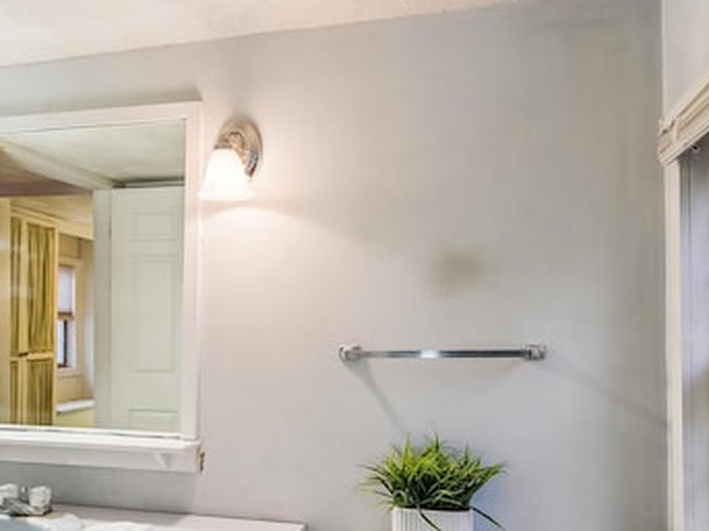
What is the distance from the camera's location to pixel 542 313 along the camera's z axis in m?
1.54

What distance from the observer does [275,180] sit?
170 centimetres

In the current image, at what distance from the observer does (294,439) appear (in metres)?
1.62

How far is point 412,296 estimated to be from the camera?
5.25ft

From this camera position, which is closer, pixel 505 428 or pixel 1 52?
pixel 505 428

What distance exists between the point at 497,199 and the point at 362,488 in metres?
0.83

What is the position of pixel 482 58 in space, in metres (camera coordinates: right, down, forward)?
(0.33, -0.53, 1.63)

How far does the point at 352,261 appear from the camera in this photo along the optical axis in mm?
1637

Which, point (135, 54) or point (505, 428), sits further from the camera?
point (135, 54)

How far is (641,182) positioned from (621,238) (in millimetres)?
143

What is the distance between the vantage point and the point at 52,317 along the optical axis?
177 cm

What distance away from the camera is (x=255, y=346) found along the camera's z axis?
167cm

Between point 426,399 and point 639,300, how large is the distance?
570mm

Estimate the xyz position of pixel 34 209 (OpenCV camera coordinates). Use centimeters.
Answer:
(-98, -17, 182)

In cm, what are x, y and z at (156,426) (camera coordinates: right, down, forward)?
(-57, 47, 168)

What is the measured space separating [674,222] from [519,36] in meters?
0.61

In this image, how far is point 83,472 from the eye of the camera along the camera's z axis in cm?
173

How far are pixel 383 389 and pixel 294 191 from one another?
59cm

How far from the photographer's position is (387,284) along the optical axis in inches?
63.5

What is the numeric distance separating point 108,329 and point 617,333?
1379 mm

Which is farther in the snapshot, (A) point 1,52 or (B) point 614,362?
(A) point 1,52
